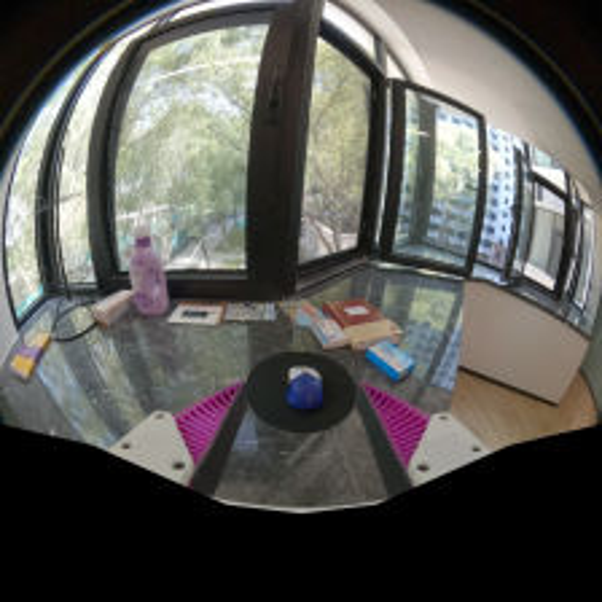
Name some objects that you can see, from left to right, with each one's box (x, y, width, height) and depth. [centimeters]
1. beige box: [91, 290, 43, 35], 52.7 cm
2. purple plastic bottle: [129, 226, 40, 88], 55.7 cm
3. white card: [167, 304, 56, 21], 65.1 cm
4. black round mat: [247, 352, 108, 81], 45.3 cm
5. blue and white ball: [288, 366, 34, 45], 38.3 cm
6. brown book: [322, 298, 65, 30], 67.0 cm
7. brown book: [344, 320, 59, 32], 57.4 cm
8. blue box: [366, 341, 51, 41], 49.9 cm

